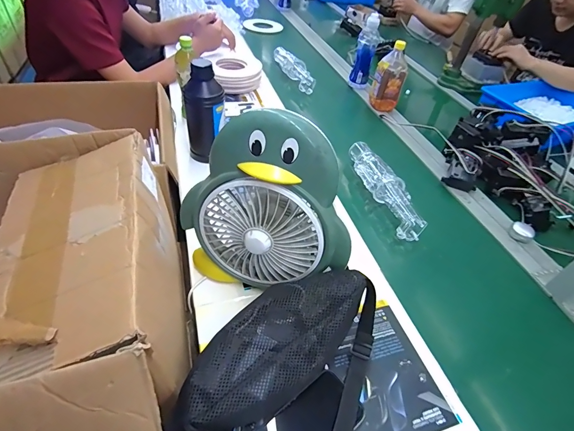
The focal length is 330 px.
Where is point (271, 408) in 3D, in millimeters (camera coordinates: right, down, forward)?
(-20, 245, 415)

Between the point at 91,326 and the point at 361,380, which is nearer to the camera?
the point at 91,326

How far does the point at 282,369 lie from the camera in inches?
16.43

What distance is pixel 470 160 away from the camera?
83.8 centimetres

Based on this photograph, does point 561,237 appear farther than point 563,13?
No

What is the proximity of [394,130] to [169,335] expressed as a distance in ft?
2.962

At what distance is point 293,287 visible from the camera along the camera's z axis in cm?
47.3

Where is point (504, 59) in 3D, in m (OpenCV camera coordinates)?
(0.828, -0.595, 1.248)

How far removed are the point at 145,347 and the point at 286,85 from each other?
1.130 meters

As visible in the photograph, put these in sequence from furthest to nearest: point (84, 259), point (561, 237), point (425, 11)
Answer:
point (425, 11)
point (561, 237)
point (84, 259)

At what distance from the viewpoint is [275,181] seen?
41.9 centimetres

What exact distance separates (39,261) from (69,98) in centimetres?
72.0

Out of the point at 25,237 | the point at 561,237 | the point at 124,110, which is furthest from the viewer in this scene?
the point at 124,110

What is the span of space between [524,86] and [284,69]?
3.068 feet

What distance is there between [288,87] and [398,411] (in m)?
1.095

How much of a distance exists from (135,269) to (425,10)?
215.6cm

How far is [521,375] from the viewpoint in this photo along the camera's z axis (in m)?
0.605

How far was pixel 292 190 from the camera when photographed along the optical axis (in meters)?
0.421

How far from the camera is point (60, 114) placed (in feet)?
3.000

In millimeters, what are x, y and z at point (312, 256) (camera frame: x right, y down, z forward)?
(37, 58, 467)

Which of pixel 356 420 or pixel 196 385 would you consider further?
pixel 356 420

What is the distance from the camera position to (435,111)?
1443mm

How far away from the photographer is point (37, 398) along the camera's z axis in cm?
25.7
